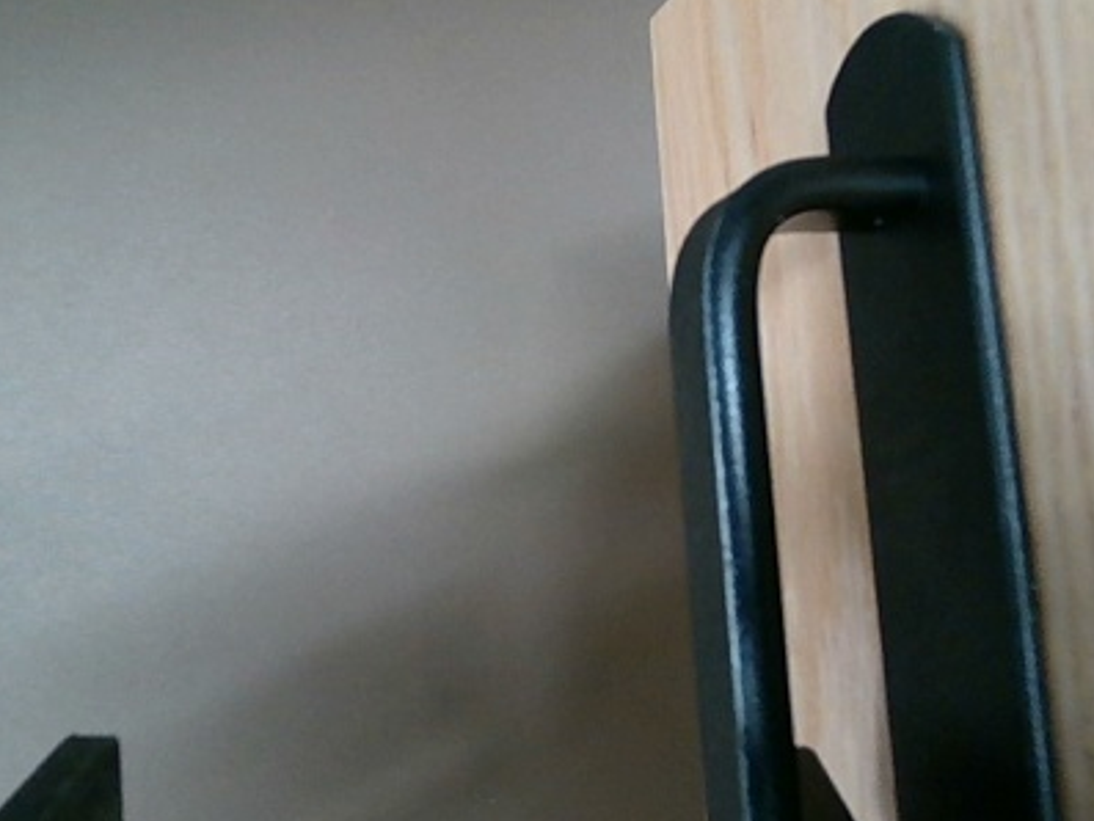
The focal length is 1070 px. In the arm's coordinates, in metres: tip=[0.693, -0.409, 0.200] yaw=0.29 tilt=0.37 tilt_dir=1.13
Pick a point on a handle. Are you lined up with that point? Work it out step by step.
Handle: at (726, 596)
Spot straight below the gripper: (317, 580)
Gap right in the image ~ 0.023 m
Gap up in the image ~ 0.021 m
Image right, in the arm's axes = (cos(yaw), sin(yaw)) = (cos(0.29), sin(0.29)) = (0.958, 0.286)
Image up, in the arm's axes = (-sin(yaw), cos(yaw)) = (-0.286, 0.958)
Move = gap right * image right + gap up * image up = 0.023 * (0.958, 0.286) + 0.021 * (-0.286, 0.958) = (0.016, 0.027) m
Target = tip + move = (0.693, -0.409) + (0.016, 0.027) = (0.709, -0.382) m
Length of the move = sqrt(0.016**2 + 0.027**2) = 0.031 m
Lined up (within 0.02 m)? 0.031 >= 0.02, so no
